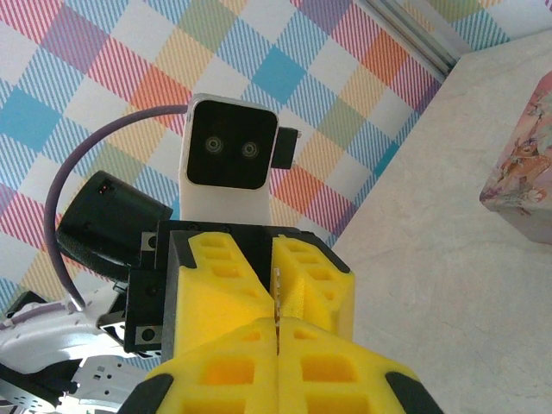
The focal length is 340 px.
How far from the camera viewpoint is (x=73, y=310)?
0.327 meters

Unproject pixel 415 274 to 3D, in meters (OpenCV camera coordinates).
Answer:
(0.214, 0.099, 0.504)

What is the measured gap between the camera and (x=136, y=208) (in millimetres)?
229

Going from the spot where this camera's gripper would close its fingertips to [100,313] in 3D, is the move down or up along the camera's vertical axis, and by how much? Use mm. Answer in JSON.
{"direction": "down", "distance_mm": 58}

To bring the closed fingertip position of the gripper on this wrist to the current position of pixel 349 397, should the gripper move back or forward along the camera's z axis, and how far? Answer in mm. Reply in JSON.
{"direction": "back", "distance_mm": 35}

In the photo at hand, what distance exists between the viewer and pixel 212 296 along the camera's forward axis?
0.339ft

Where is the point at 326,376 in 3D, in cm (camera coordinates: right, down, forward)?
(1.2, 3.6, 7.3)

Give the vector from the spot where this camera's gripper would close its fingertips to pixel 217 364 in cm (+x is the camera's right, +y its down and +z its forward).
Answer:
(-1.3, -0.2, -2.1)

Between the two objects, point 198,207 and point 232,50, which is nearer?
point 198,207

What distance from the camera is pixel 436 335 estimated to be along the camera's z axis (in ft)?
1.382

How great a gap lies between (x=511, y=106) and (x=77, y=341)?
65.3cm

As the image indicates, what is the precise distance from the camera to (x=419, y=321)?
45.4 centimetres

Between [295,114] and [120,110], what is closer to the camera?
[120,110]

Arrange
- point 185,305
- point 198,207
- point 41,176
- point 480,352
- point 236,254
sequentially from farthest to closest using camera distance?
point 41,176
point 480,352
point 198,207
point 236,254
point 185,305

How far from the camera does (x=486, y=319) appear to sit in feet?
1.247

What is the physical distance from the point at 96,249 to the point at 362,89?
0.687m

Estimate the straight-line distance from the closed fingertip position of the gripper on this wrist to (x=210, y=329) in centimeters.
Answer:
2.3

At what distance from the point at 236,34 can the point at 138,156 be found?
0.314 meters

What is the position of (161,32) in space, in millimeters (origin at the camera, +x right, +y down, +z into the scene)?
(-212, -338, 646)

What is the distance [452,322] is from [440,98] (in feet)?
1.574

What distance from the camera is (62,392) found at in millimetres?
399

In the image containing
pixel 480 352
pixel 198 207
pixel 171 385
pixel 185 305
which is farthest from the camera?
pixel 480 352

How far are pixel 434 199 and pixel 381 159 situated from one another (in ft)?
0.878

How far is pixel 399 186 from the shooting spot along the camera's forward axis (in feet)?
2.153

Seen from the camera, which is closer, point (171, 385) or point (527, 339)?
point (171, 385)

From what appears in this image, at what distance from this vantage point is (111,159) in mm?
675

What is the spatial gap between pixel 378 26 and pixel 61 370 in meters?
0.832
